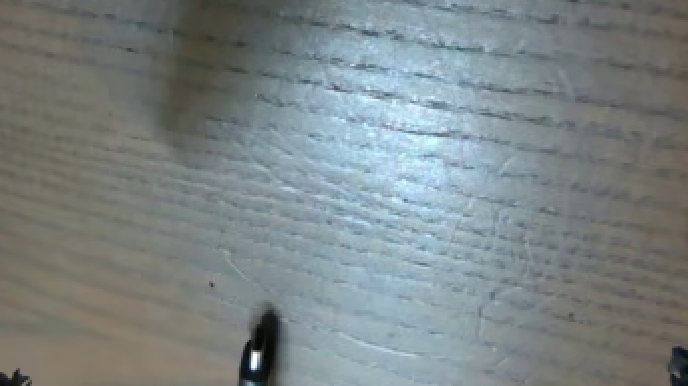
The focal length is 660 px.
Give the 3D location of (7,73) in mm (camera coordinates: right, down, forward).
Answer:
(-57, -20, 108)

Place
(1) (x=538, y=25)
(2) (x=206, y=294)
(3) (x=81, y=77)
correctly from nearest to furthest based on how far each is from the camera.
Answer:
(1) (x=538, y=25) → (3) (x=81, y=77) → (2) (x=206, y=294)

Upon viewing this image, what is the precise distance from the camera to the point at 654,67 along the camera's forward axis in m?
0.083

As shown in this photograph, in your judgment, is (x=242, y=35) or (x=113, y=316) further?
(x=113, y=316)

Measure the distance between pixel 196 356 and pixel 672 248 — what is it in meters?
0.108

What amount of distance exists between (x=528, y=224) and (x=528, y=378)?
44 mm

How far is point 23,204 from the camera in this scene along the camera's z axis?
0.132 metres

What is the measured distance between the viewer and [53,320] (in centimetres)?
16.2

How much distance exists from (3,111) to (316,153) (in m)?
0.058

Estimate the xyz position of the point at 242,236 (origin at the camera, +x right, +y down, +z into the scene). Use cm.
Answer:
(-1.9, 0.8, 12.3)

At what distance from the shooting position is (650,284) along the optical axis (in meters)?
0.109

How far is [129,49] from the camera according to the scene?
0.325 feet

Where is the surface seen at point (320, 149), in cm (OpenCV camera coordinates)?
(-0.4, -0.7, 10.4)

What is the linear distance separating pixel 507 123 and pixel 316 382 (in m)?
0.086

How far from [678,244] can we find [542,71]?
0.038m

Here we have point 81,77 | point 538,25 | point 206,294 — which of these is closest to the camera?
point 538,25

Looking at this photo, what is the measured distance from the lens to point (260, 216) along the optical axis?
11.8 cm

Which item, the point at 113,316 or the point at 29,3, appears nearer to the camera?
the point at 29,3

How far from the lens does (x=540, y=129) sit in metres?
0.093

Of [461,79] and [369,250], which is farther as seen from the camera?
[369,250]

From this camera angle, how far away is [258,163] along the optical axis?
0.360 feet

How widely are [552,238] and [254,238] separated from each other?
2.09 inches

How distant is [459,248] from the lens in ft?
0.370
